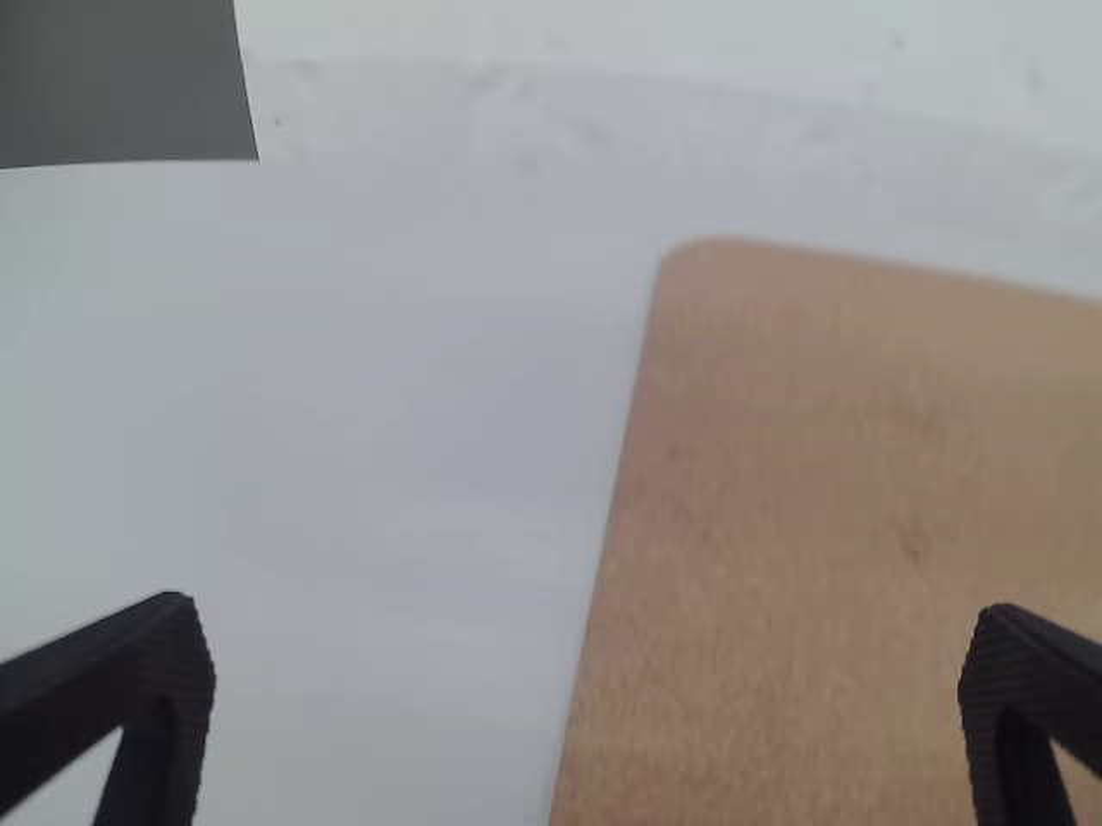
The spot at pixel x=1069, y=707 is 23.1 cm above the table.
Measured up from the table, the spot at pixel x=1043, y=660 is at 22.9 cm.
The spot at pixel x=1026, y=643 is 22.7 cm above the table.
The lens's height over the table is 30.1 cm.
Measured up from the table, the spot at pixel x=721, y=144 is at 0.0 cm.
